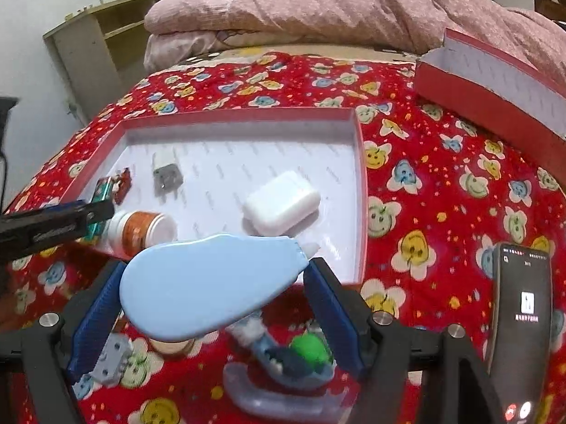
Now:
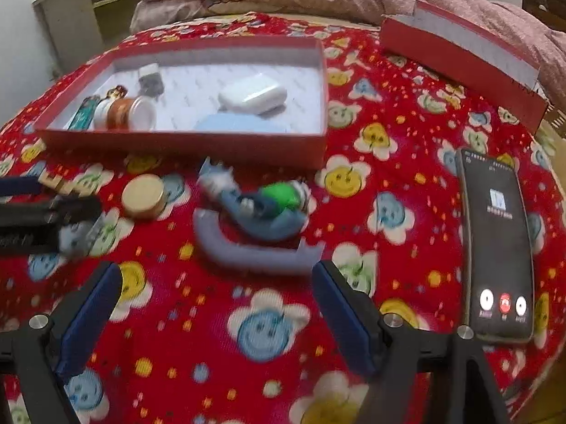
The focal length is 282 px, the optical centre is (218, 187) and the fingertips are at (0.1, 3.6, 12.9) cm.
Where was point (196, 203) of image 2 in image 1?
[225, 343]
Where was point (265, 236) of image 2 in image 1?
[292, 386]
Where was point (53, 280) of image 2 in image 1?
[90, 402]
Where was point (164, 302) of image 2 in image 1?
out of view
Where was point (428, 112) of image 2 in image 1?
[470, 197]
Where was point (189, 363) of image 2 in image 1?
out of view
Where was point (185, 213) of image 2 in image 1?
[214, 353]
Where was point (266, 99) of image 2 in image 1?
[298, 211]
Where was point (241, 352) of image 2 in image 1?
out of view
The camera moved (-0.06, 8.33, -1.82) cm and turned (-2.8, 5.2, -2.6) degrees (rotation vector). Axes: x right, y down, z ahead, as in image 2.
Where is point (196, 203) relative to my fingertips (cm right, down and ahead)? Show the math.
In image 1: (225, 343)
Lens distortion: too large to triangulate
Depth ~ 18.8 cm
Right of the camera = (x - centre x) * depth / focal length = (196 - 218) * 18.8 / 282 = -1.5 cm
Down from the camera = (y - centre y) * depth / focal length = (203 - 187) * 18.8 / 282 = 1.1 cm
From the fingertips = (right, down, depth) - fingertips = (-1.5, 1.1, 18.8) - (0.1, 3.6, 12.9) = (-1.6, -2.5, 5.9) cm
Would the fingertips close on that exact spot? no
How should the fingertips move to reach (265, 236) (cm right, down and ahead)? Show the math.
In image 1: (292, 386)
Lens distortion: too large to triangulate
Depth ~ 15.5 cm
Right of the camera = (x - centre x) * depth / focal length = (265 - 218) * 15.5 / 282 = 2.6 cm
Down from the camera = (y - centre y) * depth / focal length = (236 - 187) * 15.5 / 282 = 2.7 cm
From the fingertips = (right, down, depth) - fingertips = (2.6, 2.7, 15.5) - (0.1, 3.6, 12.9) = (2.5, -0.9, 2.6) cm
Would the fingertips close on that exact spot? no
